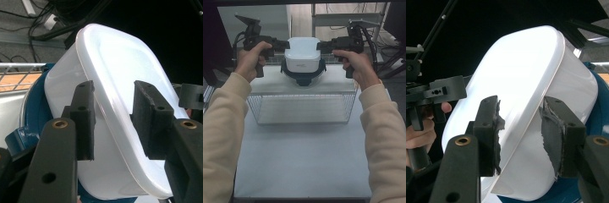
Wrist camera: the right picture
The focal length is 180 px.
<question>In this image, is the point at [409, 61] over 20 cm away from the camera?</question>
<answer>Yes.</answer>
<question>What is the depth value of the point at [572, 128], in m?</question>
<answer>0.074 m.</answer>
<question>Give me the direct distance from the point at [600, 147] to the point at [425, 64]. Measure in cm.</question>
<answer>107.9 cm.</answer>
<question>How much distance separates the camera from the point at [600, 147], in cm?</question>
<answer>6.8 cm.</answer>
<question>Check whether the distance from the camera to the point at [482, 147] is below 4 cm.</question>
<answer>No.</answer>
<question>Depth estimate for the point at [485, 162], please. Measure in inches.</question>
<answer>3.2 in.</answer>
